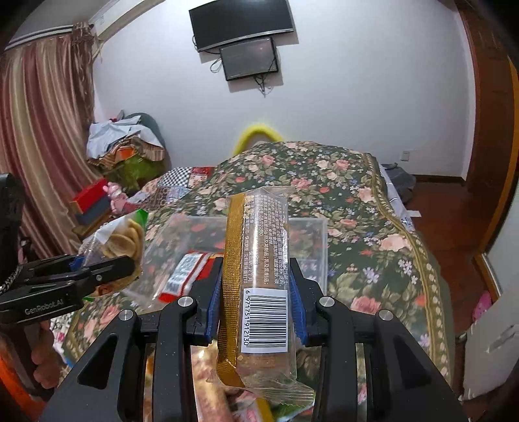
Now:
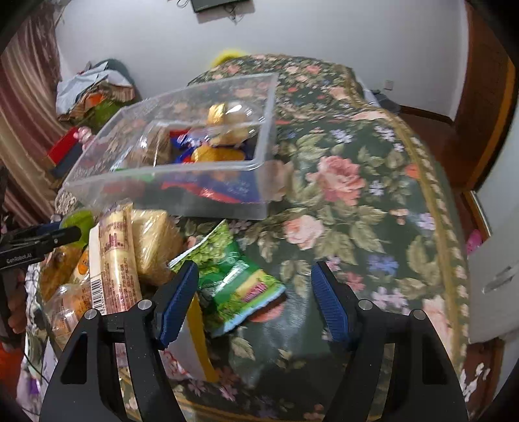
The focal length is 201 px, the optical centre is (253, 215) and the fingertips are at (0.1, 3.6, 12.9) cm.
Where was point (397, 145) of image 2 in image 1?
[414, 277]
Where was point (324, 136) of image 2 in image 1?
[358, 276]
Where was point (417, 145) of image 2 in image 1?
[430, 271]
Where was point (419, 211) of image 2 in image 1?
[420, 332]
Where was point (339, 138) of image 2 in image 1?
[369, 278]
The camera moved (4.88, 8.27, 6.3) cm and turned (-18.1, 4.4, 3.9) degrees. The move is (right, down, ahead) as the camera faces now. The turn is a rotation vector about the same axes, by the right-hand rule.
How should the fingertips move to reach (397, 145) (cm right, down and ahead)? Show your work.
In image 1: (414, 277)
Lens distortion: too large to triangulate
Estimated depth ≈ 17.8 cm
Right of the camera ≈ 16.7 cm
Down from the camera ≈ -8.1 cm
Offset = (right, down, depth) − fingertips = (16.7, -8.1, 17.8) − (0.1, 3.6, 12.9) = (16.6, -11.7, 4.9) cm
Between the fingers? no
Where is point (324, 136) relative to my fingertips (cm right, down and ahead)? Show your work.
In image 1: (358, 276)
Lens distortion: too large to triangulate
Estimated depth ≈ 20.5 cm
Right of the camera ≈ 8.1 cm
Down from the camera ≈ -8.9 cm
Offset = (right, down, depth) − fingertips = (8.1, -8.9, 20.5) − (0.1, 3.6, 12.9) = (8.0, -12.5, 7.6) cm
Between the fingers? no
